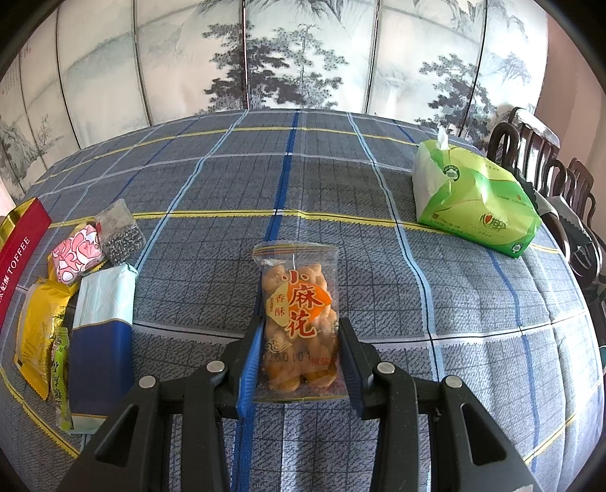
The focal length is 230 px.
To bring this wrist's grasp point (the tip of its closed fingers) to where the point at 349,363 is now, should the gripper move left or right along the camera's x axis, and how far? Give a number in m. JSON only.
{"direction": "right", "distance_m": 0.019}

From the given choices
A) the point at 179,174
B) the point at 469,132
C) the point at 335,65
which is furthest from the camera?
the point at 469,132

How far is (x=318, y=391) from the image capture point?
99 mm

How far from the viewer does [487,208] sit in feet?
0.473

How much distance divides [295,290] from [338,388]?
2.12 inches

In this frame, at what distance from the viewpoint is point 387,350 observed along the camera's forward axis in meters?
0.115

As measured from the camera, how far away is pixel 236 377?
72 mm

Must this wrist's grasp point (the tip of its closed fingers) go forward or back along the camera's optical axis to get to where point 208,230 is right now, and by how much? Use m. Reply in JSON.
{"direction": "forward", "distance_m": 0.045}

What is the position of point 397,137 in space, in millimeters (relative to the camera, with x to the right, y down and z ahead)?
(169, -214, 332)

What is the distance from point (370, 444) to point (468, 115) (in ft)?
4.086

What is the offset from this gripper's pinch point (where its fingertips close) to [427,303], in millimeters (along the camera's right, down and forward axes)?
(83, -9, 5)

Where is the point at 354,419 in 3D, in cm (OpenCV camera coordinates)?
(2.7, 7.7, 9.2)

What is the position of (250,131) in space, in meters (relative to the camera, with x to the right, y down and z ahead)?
(-0.075, -0.203, 0.315)

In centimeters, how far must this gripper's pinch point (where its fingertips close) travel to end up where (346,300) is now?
3.2

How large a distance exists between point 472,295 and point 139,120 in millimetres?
1258

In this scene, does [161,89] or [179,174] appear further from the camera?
[161,89]

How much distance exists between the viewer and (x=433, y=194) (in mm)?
162

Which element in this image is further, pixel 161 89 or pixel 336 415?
pixel 161 89

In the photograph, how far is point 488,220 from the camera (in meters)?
0.149

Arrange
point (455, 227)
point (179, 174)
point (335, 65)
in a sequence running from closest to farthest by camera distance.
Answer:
point (455, 227) → point (179, 174) → point (335, 65)

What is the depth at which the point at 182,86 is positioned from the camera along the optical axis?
65.7 cm

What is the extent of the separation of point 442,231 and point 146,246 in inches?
10.19

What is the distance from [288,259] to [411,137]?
376 millimetres

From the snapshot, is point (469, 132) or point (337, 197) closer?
point (337, 197)

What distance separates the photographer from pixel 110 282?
12.0cm

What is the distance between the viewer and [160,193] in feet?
0.686

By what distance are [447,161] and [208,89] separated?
3.039 ft
